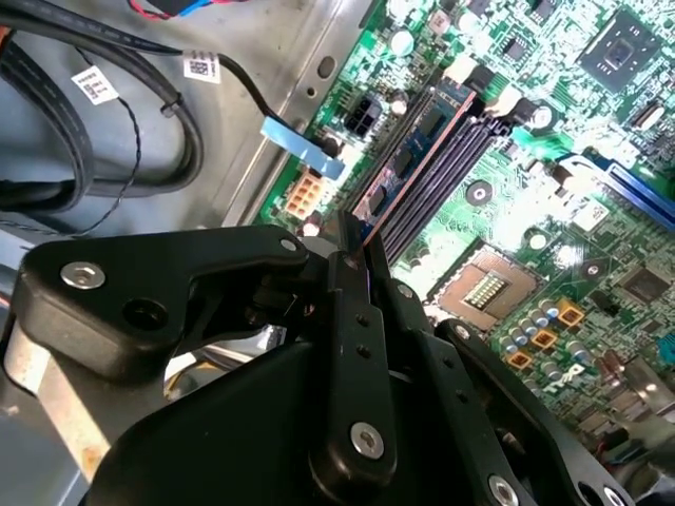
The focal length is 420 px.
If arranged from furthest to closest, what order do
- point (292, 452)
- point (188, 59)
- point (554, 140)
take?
point (554, 140) → point (188, 59) → point (292, 452)

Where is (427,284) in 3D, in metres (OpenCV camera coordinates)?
(0.046, 0.016, 0.211)

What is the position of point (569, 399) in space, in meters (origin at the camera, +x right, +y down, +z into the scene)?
(0.142, 0.090, 0.252)

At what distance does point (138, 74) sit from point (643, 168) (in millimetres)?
214

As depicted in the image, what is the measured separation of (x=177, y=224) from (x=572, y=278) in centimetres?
20.2

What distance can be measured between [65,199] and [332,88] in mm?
123

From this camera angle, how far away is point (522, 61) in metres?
0.160

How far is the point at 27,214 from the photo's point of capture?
18.7 cm

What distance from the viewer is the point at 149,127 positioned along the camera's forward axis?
189 millimetres

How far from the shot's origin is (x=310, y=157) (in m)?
0.161

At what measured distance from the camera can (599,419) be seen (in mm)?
254

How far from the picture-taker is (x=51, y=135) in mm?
187

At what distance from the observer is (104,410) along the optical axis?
0.203ft

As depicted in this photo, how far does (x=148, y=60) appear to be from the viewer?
16.8 centimetres

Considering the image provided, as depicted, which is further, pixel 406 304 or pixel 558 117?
pixel 558 117

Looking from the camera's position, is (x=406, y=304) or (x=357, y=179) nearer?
(x=406, y=304)

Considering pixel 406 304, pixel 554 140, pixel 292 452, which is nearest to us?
pixel 292 452

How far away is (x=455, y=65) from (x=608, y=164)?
0.079 metres

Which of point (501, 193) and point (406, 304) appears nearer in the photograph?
point (406, 304)

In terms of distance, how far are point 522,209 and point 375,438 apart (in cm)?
15.7

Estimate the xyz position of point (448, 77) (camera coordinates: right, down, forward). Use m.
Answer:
(0.040, -0.063, 0.149)

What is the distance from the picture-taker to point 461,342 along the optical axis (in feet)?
0.368

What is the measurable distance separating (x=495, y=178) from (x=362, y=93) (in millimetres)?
69
